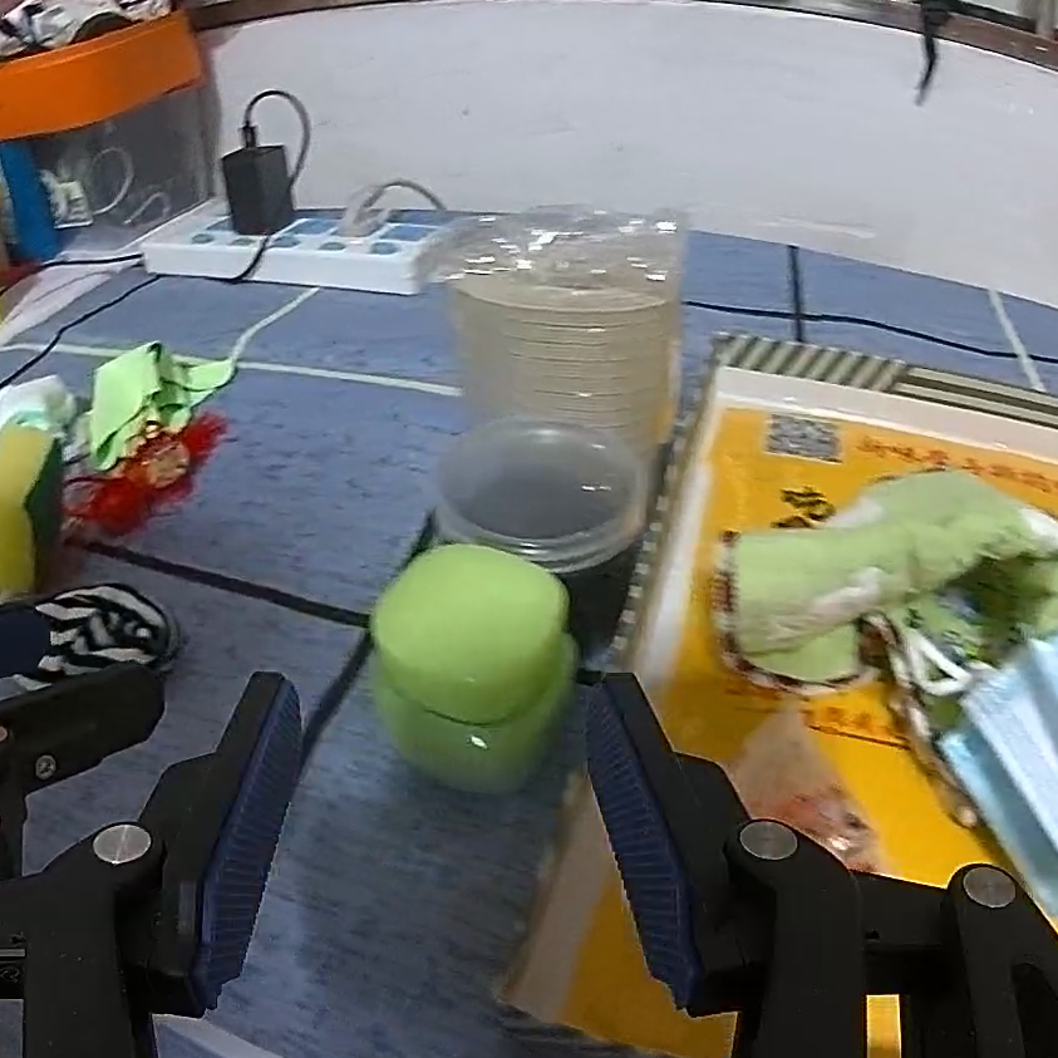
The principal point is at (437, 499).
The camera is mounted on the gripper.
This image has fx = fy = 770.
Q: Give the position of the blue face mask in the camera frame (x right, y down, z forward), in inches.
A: 6.0, 2.5, 5.4
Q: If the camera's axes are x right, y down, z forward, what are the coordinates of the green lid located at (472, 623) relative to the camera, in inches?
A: 0.4, 1.3, 7.9
